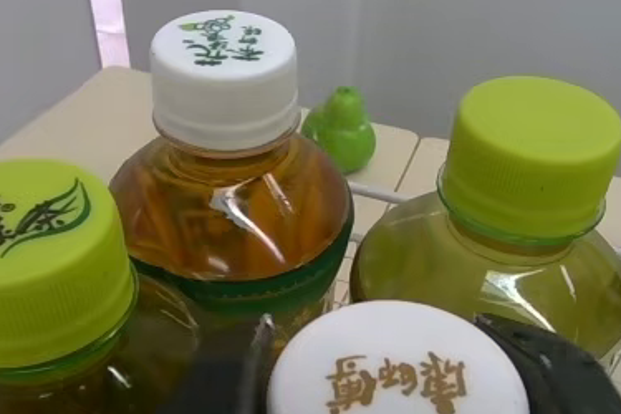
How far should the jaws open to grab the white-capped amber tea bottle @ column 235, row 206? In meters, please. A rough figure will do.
0.05 m
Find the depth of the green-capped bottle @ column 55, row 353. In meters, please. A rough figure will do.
0.10 m
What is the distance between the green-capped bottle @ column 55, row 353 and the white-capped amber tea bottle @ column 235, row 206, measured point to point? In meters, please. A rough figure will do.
0.06 m
